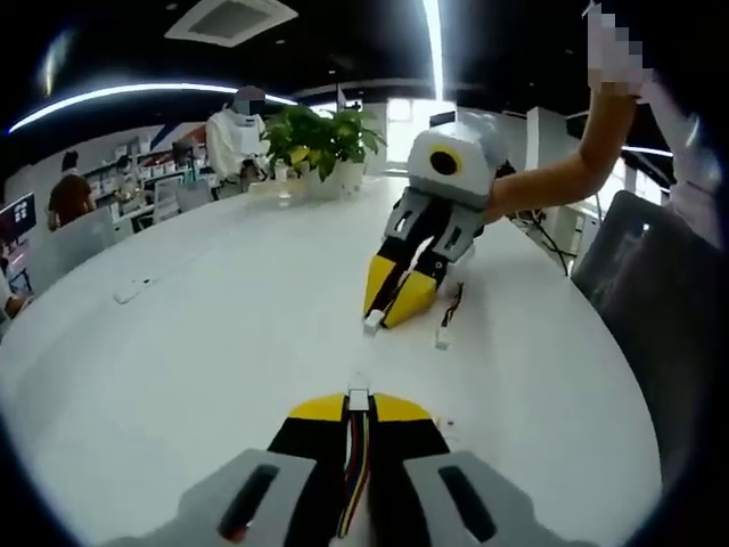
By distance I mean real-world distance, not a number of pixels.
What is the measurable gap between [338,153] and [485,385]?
676mm

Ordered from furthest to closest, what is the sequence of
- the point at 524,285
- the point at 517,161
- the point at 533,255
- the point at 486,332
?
the point at 517,161
the point at 533,255
the point at 524,285
the point at 486,332

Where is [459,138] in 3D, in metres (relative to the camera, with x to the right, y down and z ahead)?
(0.076, -0.112, 0.150)

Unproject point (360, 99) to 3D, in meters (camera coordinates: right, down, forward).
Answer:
(-0.030, -4.316, 4.420)

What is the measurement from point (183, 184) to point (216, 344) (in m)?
2.95

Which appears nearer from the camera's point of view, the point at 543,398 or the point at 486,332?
the point at 543,398

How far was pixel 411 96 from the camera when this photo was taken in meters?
4.08

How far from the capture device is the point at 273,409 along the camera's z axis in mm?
115

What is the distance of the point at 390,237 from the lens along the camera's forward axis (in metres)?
0.20

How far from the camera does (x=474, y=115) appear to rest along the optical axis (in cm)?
15.9

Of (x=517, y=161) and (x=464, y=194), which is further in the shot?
(x=517, y=161)

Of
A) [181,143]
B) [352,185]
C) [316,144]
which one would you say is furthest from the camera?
[181,143]

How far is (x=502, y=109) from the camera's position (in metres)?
3.65

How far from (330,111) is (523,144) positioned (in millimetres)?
5604

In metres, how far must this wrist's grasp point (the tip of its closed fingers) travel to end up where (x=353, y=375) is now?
0.02

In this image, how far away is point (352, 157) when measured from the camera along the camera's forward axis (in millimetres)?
642

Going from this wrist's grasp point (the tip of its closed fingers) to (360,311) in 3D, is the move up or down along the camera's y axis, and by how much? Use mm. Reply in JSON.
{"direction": "up", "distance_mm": 27}

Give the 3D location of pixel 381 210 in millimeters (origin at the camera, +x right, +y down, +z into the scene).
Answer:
(47, -178, 563)

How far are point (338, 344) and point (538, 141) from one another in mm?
5647

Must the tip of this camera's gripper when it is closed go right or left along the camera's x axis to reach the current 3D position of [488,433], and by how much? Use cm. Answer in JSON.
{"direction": "right", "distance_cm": 7.0}

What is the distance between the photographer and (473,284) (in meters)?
0.24

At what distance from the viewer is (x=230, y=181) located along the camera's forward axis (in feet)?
3.75

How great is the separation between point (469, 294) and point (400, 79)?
17.656 feet

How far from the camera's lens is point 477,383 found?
5.08 inches

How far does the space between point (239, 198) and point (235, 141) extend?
494mm

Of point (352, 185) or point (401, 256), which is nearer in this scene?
point (401, 256)

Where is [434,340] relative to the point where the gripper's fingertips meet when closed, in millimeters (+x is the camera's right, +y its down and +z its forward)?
(56, -9, 43)
